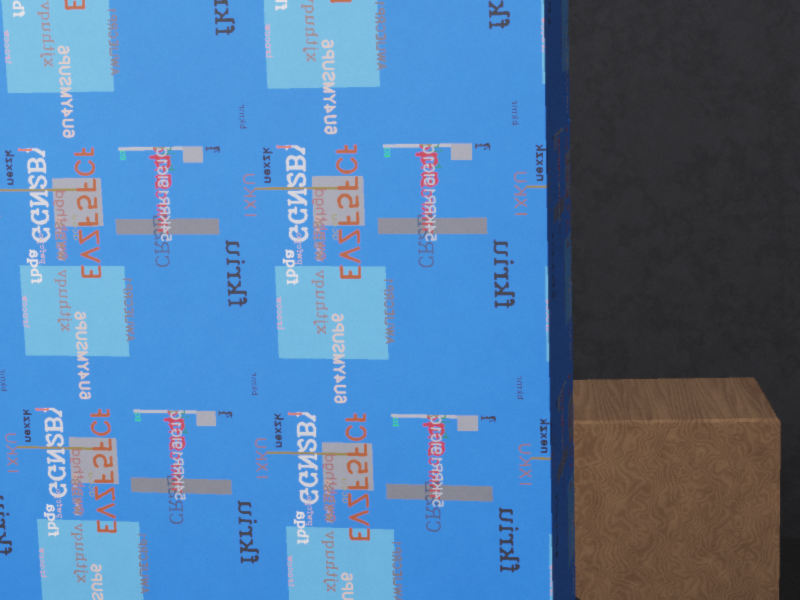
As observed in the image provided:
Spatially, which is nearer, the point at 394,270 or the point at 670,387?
the point at 394,270

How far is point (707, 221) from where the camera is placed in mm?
3461

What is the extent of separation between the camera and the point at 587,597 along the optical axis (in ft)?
8.326

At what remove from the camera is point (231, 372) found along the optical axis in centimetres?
40.3

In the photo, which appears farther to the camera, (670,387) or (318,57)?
(670,387)

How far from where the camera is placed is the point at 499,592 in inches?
15.78

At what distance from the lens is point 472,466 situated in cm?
39.7

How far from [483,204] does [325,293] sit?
0.040 metres

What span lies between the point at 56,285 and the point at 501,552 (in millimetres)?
117

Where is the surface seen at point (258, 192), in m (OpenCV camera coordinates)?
(-0.031, -0.024, 0.394)

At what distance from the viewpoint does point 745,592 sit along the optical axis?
2522mm

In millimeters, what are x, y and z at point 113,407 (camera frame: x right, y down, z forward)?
(-65, 24, 410)

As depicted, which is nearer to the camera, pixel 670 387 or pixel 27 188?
pixel 27 188

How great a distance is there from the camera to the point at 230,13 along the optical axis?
0.388 m

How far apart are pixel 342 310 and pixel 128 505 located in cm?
6.9

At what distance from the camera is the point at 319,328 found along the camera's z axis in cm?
39.7

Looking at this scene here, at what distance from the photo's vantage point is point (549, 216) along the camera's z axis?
1.275 ft

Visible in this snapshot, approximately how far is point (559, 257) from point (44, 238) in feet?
0.383

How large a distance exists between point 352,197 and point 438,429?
54 mm

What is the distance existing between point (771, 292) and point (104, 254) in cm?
315.2

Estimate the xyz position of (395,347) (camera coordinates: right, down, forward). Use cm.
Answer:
(-0.1, 1.0, 39.5)
